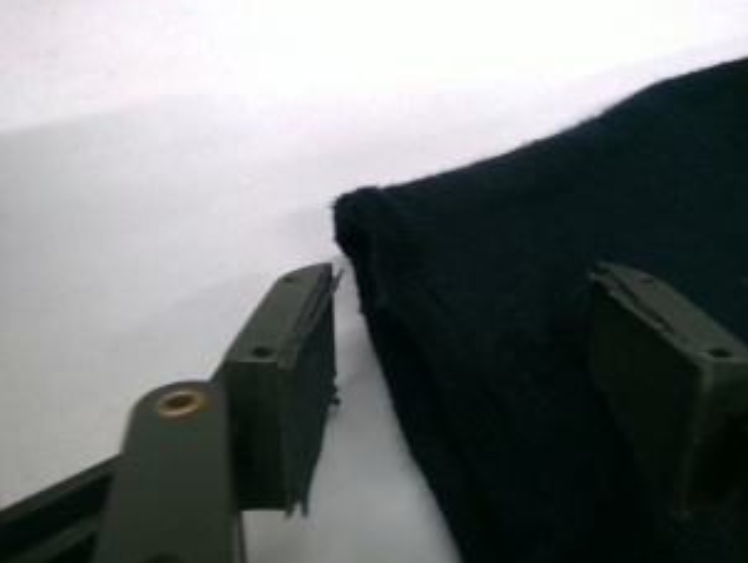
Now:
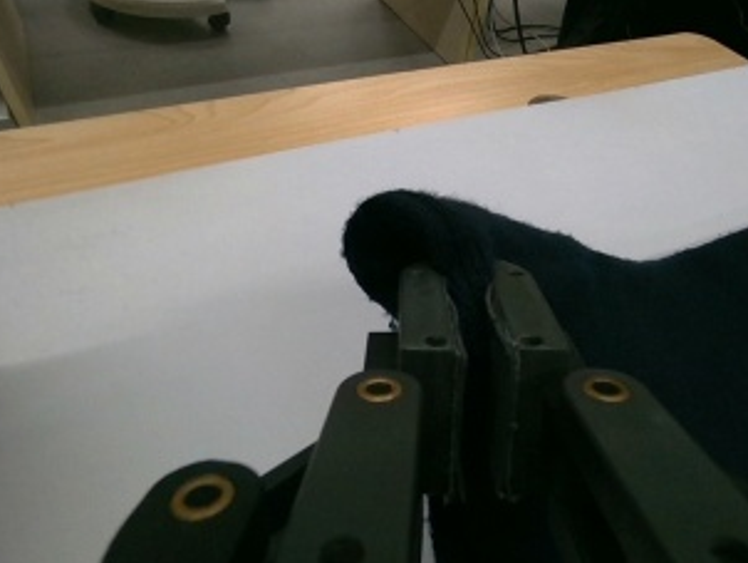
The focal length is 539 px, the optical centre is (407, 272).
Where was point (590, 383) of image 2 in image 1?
on the gripper
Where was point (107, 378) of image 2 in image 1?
[83, 157]
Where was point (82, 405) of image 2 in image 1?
[49, 188]
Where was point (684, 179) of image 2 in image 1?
out of view
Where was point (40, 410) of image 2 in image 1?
out of view
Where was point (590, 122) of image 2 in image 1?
out of view
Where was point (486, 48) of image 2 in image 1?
out of view
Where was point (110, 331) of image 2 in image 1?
[89, 101]
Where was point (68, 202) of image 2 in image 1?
out of view
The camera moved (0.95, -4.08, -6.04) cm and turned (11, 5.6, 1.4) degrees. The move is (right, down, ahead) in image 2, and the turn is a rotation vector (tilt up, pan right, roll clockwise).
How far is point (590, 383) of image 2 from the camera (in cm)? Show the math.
Same point in image 1: it moves with the camera, so can't triangulate
Depth by eye ~ 7.2 cm
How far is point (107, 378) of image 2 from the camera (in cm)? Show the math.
Same point in image 1: (83, 157)
Lens distortion: small
Corrected for the turn = (83, 157) rotated by (-11, -5.6, -1.4) degrees = (13, 267)
Parallax in y = 267 - 378 = -111 px
Pixels from centre = 267 - 272 = -5 px
Depth = (focal length * move down - pixels from centre * move ahead) / parallax = (539 * (-4.08) - (-5) * (-6.04)) / (-111) = (-2199.12 - 30.2) / (-111) = -2229.32 / (-111) = 20.1 cm
